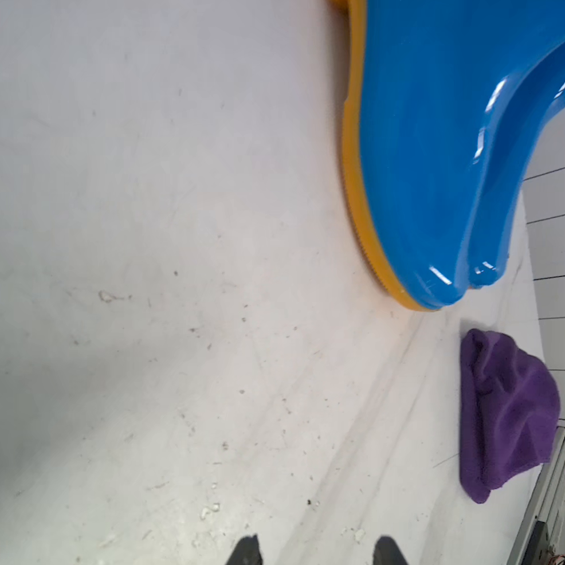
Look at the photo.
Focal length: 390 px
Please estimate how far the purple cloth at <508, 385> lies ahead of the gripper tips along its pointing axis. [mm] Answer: Counting only the direction the gripper points, the purple cloth at <508, 385> is ahead of the jaw tips by 207 millimetres.
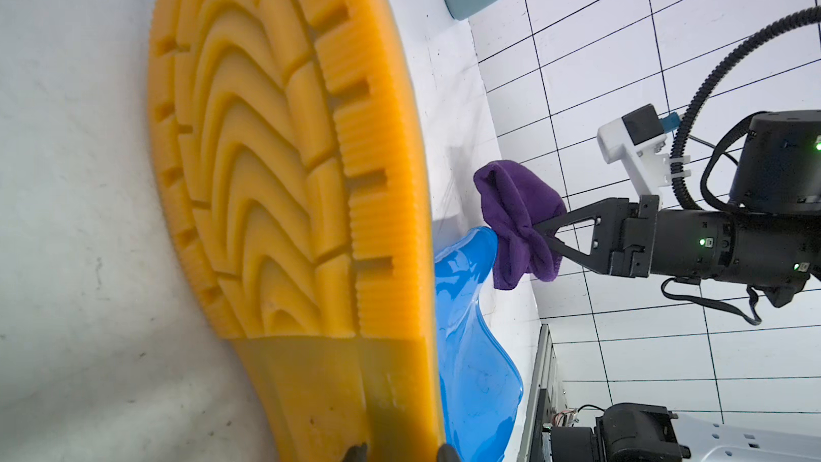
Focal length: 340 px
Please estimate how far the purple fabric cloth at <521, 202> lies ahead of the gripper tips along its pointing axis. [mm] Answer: Counting only the direction the gripper points, the purple fabric cloth at <521, 202> is ahead of the jaw tips by 274 millimetres.
